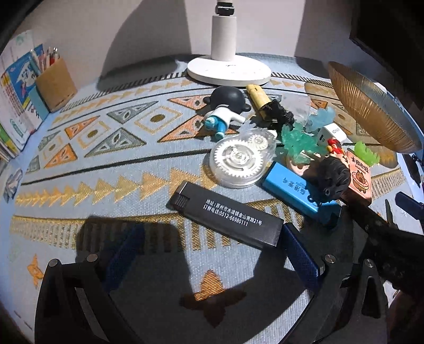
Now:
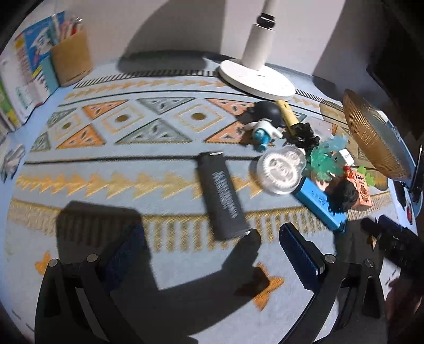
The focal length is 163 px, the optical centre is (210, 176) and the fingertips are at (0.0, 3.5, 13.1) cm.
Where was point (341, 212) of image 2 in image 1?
[328, 201]
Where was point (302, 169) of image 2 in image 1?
[270, 154]
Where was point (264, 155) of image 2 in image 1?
[218, 144]
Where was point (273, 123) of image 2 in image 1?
[231, 108]
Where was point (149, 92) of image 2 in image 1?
[118, 105]
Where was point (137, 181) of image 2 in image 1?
[96, 188]
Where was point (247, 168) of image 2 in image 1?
[200, 162]
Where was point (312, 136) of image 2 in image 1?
[284, 114]
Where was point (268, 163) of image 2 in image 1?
[222, 152]
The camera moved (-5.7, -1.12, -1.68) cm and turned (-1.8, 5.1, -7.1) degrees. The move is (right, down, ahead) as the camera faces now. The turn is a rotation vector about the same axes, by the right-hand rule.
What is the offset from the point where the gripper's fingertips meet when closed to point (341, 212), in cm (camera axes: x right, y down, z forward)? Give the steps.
Match in image 1: (328, 201)
Lens distortion: too large to triangulate
Depth by eye ≈ 13.6 cm
Right of the camera ≈ 14.7 cm
Down from the camera ≈ 4.1 cm
From the fingertips = (right, down, depth) − fingertips = (14.7, 4.1, 13.6) − (0.0, 3.5, 13.1) = (14.7, 0.6, 0.5) cm
If I closed now, would that point be between the fingertips? no
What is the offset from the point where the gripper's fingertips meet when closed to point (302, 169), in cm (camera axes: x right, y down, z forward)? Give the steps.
Match in image 1: (270, 154)
Lens distortion: too large to triangulate
Depth by eye ≈ 16.1 cm
Right of the camera ≈ 10.2 cm
Down from the camera ≈ -0.8 cm
From the fingertips = (right, down, depth) − fingertips = (10.2, -0.8, 16.1) − (0.0, 3.5, 13.1) = (10.2, -4.3, 3.0) cm
If I closed now, would that point be between the fingertips? no
